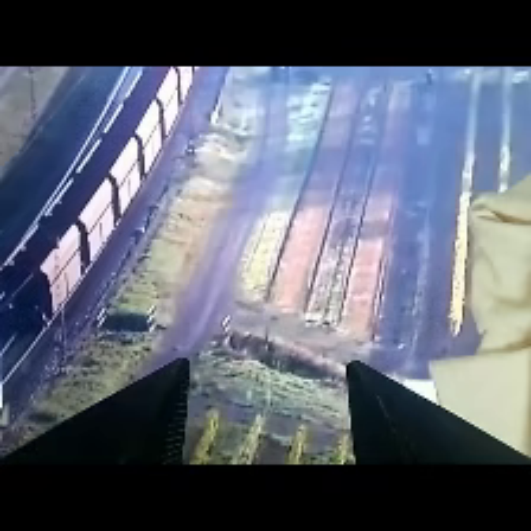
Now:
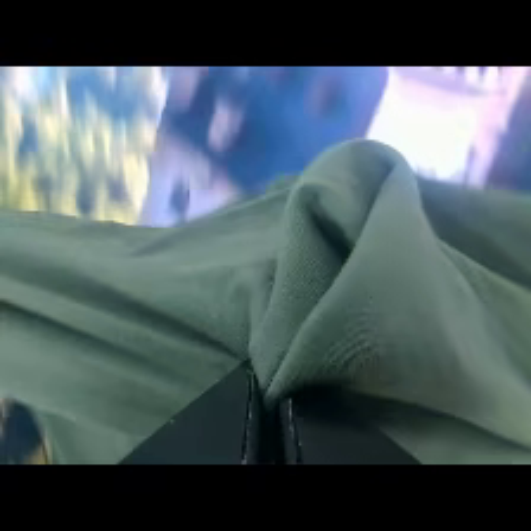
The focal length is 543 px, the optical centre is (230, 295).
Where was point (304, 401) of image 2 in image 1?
on the gripper
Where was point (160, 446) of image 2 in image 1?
on the gripper
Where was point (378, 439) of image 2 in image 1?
on the gripper
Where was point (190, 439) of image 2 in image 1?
on the gripper
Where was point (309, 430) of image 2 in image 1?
on the gripper
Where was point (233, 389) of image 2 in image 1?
on the gripper
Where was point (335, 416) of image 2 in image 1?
on the gripper
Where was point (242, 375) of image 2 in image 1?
on the gripper
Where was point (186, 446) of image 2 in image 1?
on the gripper
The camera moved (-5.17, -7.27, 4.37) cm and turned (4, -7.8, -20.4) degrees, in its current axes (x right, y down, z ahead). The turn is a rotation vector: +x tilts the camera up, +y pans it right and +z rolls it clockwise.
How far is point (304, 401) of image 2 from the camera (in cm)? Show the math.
Match in image 1: it moves with the camera, so can't triangulate
Depth ≈ 13.2 cm
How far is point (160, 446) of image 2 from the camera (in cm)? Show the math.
Match in image 1: it moves with the camera, so can't triangulate
Depth ≈ 10.7 cm
